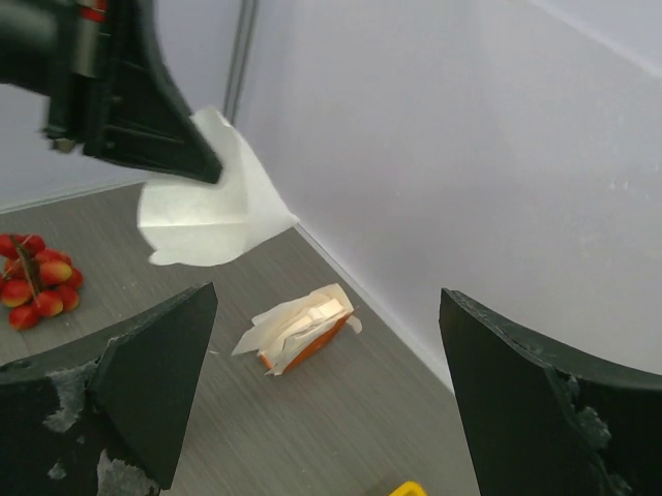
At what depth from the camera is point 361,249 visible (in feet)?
2.82

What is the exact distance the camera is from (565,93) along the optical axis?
53.2cm

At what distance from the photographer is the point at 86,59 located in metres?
0.21

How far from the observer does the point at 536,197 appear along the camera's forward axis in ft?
1.95

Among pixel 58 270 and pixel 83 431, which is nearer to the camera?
pixel 83 431

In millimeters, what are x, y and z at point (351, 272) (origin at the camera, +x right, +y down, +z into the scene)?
(41, 55, 899)

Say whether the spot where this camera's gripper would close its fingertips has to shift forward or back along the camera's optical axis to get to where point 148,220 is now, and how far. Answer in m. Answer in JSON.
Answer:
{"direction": "forward", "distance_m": 0.124}

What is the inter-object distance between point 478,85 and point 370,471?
2.002ft

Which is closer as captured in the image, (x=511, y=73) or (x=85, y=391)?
(x=85, y=391)

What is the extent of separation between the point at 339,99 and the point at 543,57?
361 millimetres

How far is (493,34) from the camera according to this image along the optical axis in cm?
56.7

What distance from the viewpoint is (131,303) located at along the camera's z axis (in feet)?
2.23

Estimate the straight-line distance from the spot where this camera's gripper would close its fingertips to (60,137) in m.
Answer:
0.18

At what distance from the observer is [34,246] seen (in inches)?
23.56

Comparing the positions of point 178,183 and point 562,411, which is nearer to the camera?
point 562,411

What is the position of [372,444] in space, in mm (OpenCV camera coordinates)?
(65, 319, 651)

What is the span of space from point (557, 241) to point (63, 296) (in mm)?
744

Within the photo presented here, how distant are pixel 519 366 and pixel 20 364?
9.9 cm

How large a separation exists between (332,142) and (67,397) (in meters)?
0.79

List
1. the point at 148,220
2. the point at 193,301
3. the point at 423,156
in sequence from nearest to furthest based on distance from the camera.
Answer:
the point at 193,301 < the point at 148,220 < the point at 423,156

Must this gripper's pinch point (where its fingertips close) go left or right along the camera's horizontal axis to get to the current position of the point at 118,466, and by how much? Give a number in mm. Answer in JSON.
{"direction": "left", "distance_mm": 42}

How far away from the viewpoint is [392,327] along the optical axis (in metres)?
0.83

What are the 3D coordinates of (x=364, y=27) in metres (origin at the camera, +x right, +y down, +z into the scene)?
(0.055, -0.381, 0.696)

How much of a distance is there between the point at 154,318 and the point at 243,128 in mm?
968

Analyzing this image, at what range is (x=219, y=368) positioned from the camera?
65.3cm

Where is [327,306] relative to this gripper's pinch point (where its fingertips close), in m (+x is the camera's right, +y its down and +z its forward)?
(-0.006, 0.079, 0.519)

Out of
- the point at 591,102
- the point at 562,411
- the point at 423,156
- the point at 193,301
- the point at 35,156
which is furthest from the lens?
the point at 35,156
